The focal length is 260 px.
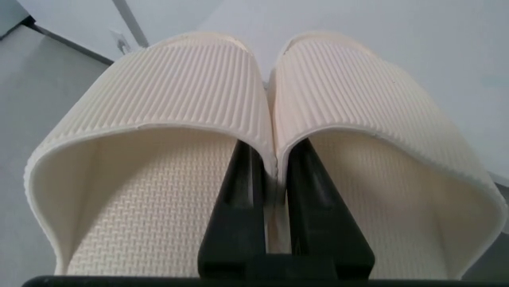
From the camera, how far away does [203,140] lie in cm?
19.9

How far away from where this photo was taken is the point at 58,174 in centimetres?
15.0

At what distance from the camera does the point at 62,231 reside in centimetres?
15.9

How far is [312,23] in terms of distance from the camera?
1.242 ft

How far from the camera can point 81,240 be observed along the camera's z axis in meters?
0.156

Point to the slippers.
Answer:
(198,95)
